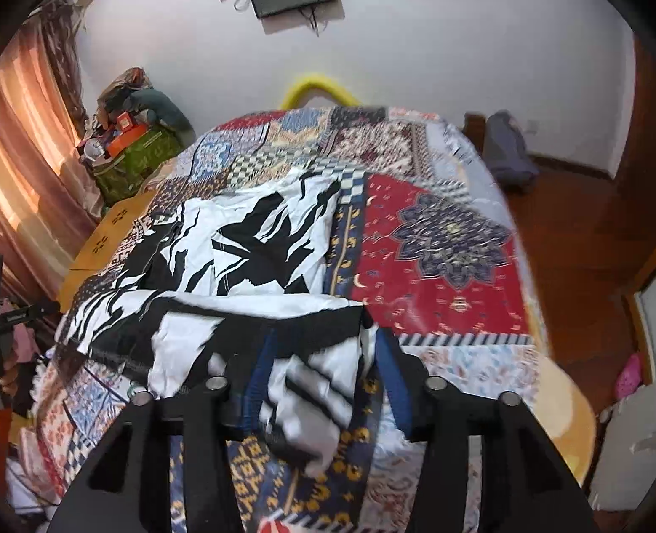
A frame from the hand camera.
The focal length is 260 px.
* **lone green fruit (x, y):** No lone green fruit in view
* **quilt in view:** Yes
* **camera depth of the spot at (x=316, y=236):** 254 mm
